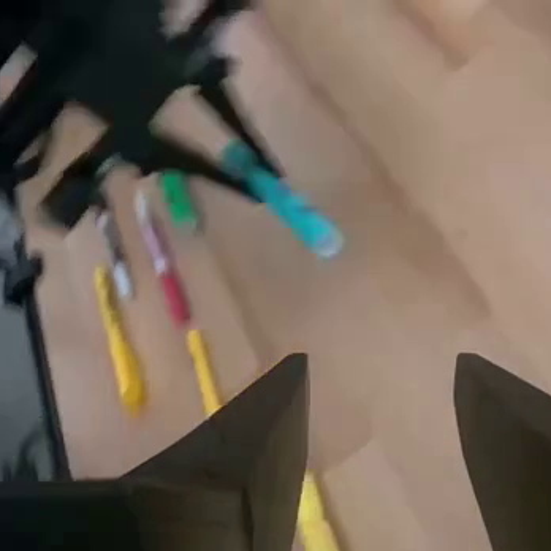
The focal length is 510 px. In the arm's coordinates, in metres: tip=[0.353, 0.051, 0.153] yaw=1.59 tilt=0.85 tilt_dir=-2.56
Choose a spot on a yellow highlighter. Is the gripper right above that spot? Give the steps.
Yellow highlighter: pixel (122, 350)
Spot straight below the gripper: (541, 423)
Gap right in the picture ≈ -0.296 m
Gap up in the picture ≈ 0.064 m
Picture right, in the arm's axes = (cos(yaw), sin(yaw)) = (cos(1.59), sin(1.59)) = (-0.019, 1.000)
Picture up, in the arm's axes = (-sin(yaw), cos(yaw)) = (-1.000, -0.019)
Move = gap right · picture right + gap up · picture up = -0.296 · (-0.019, 1.000) + 0.064 · (-1.000, -0.019) = (-0.058, -0.297) m
Goal = tip + move = (0.353, 0.051) + (-0.058, -0.297) = (0.295, -0.246) m
Length of the move = √((-0.058)² + (-0.297)²) = 0.303 m
Lined up (within 0.02 m)? 0.303 ≥ 0.02, so no
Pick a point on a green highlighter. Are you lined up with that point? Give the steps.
Green highlighter: pixel (171, 187)
Spot straight below the gripper: (541, 423)
Gap right in the picture ≈ -0.252 m
Gap up in the picture ≈ 0.190 m
Picture right, in the arm's axes = (cos(yaw), sin(yaw)) = (cos(1.59), sin(1.59)) = (-0.019, 1.000)
Picture up, in the arm's axes = (-sin(yaw), cos(yaw)) = (-1.000, -0.019)
Move = gap right · picture right + gap up · picture up = -0.252 · (-0.019, 1.000) + 0.190 · (-1.000, -0.019) = (-0.185, -0.256) m
Goal = tip + move = (0.353, 0.051) + (-0.185, -0.256) = (0.168, -0.205) m
Length of the move = √((-0.185)² + (-0.256)²) = 0.316 m
Lined up (within 0.02 m)? 0.316 ≥ 0.02, so no
